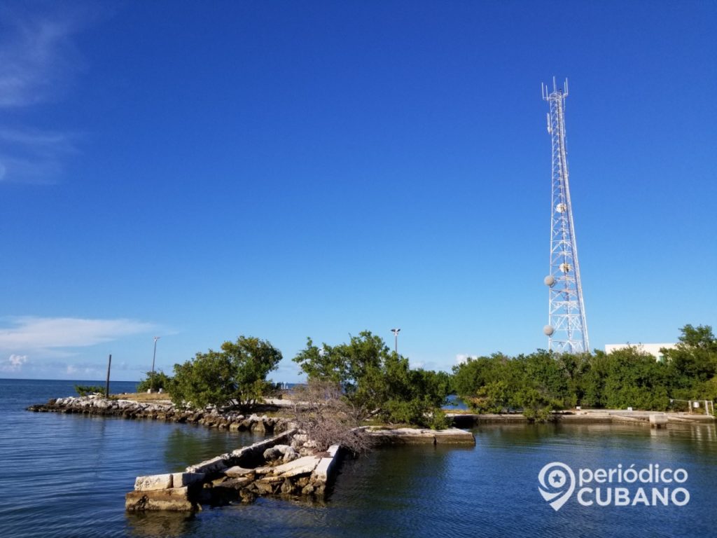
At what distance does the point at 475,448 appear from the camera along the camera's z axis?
98.4ft

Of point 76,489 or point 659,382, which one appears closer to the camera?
point 76,489

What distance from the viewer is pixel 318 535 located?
13414 millimetres

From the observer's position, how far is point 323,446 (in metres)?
25.2

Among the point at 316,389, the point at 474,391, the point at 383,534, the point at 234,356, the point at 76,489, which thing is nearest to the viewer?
the point at 383,534

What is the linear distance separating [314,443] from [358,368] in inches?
418

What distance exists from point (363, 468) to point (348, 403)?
9.90 metres

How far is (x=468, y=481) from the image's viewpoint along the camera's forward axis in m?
20.5

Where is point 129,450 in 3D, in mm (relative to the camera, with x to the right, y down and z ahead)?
(-13235, 10479, 28062)

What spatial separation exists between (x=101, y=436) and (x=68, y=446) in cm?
520

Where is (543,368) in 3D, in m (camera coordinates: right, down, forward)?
(21.83, 11.76, 57.12)

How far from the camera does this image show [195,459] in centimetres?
2456

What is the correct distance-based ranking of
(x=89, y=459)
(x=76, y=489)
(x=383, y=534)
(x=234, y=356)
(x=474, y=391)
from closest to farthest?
(x=383, y=534) → (x=76, y=489) → (x=89, y=459) → (x=234, y=356) → (x=474, y=391)

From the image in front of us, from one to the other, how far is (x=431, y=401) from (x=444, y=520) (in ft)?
67.7

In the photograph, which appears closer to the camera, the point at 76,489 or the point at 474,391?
the point at 76,489

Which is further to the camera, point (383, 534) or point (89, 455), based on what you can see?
point (89, 455)

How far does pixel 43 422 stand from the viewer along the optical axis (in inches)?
1742

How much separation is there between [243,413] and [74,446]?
1893 centimetres

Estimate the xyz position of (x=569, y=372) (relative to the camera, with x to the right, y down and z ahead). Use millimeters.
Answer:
(25505, 12478, 58562)

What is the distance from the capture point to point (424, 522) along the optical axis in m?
14.8

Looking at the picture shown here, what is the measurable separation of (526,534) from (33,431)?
37.4m

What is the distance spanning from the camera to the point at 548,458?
26.3 metres

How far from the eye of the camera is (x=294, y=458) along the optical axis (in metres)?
23.2
